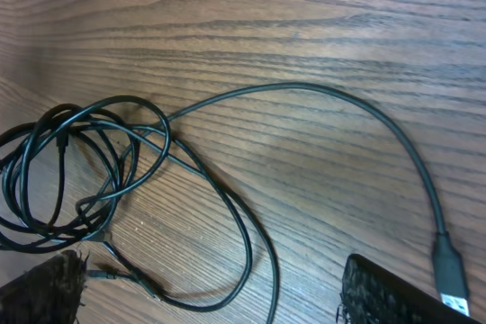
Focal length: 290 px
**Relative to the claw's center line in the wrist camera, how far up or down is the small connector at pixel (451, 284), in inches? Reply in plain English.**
Approximately 2.4 inches down.

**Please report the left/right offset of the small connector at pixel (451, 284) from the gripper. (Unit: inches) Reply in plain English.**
I'd say 5.2 inches right.

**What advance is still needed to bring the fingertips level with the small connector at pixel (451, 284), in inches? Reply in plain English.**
I'd say 1.9 inches.

